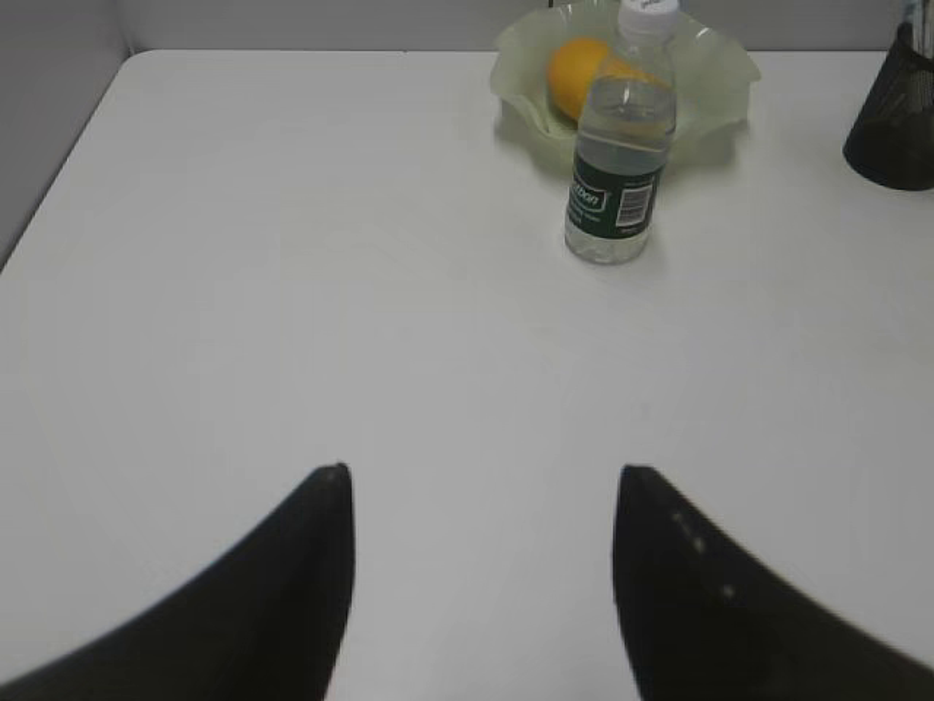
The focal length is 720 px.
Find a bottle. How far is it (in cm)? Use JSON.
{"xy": [628, 117], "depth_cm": 41.9}
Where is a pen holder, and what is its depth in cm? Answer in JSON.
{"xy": [890, 145], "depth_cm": 54.7}
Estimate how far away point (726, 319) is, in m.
0.465
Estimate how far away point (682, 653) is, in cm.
8.7
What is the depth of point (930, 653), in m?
0.330
